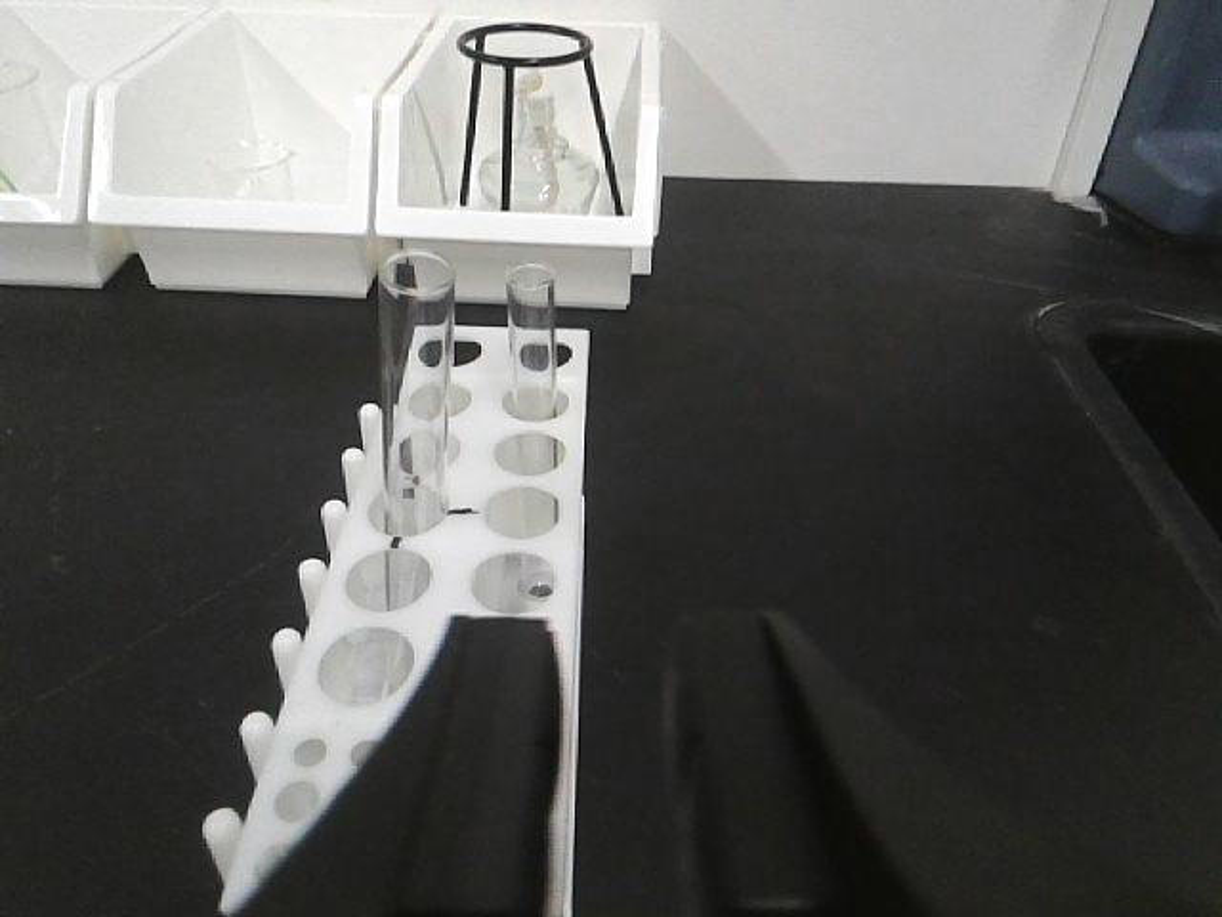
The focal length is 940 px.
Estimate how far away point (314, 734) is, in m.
0.221
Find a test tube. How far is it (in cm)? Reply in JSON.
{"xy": [413, 277], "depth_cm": 23.0}
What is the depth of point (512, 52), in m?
0.608
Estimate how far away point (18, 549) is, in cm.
39.9
